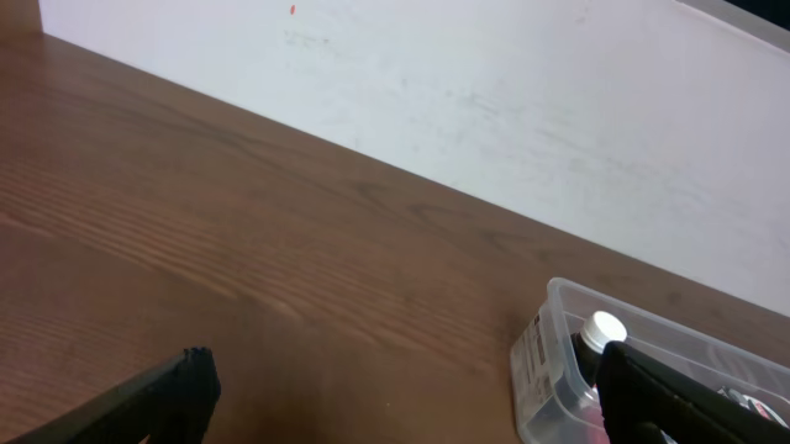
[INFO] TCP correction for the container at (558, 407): 0.122 metres to the right, then 0.188 metres down
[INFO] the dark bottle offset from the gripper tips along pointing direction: 0.175 metres
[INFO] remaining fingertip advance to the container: 0.139 metres
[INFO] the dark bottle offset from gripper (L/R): 0.160 metres to the right
